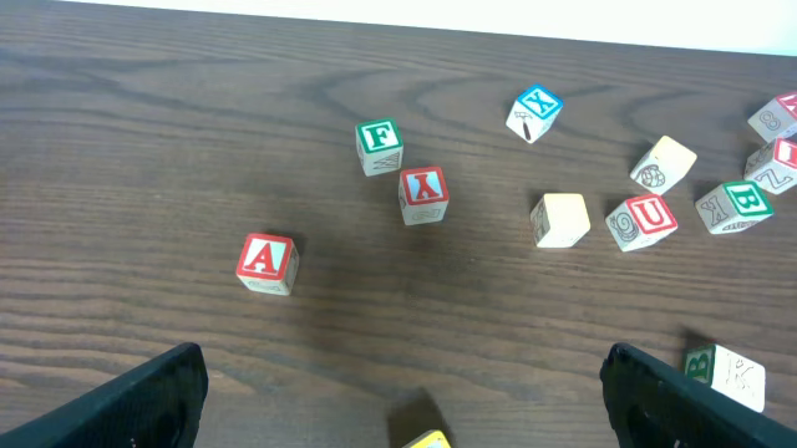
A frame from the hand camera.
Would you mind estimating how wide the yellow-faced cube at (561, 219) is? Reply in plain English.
Best guess: 4.1 cm.
